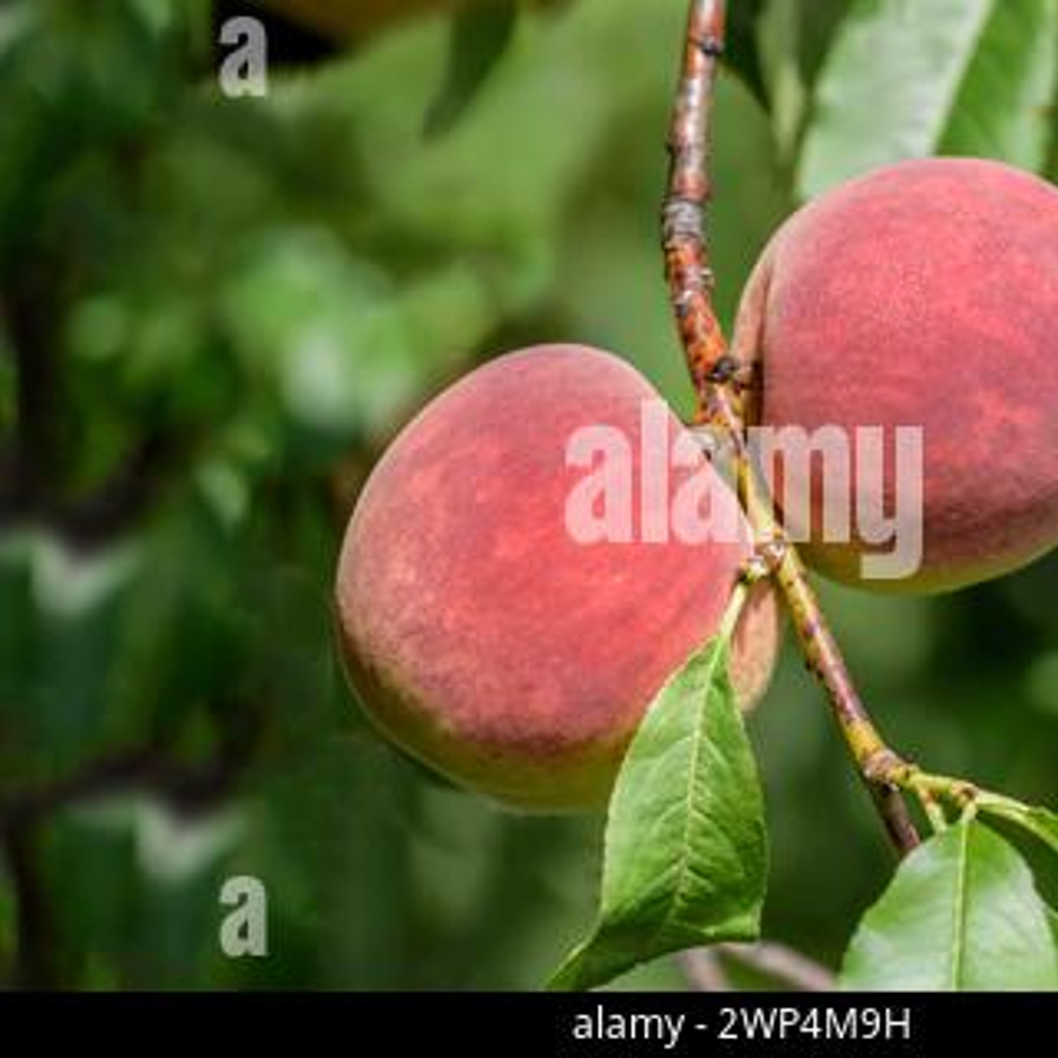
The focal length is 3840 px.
What's the camera's distance to the green leaf located at (679, 831)? Spell it out.
=> five hundred seventy-one millimetres
Which is farther away in this picture, the peach located at (530, 586) or the spot at pixel (828, 67)?
=> the spot at pixel (828, 67)
Based on this photo, what's the distance between the spot at pixel (947, 279) and the peach located at (530, 586)? Spell it out.
=> eighty millimetres
What's the depth of the spot at pixel (947, 279) in this frame? Spell it out.
=> five hundred ninety-three millimetres
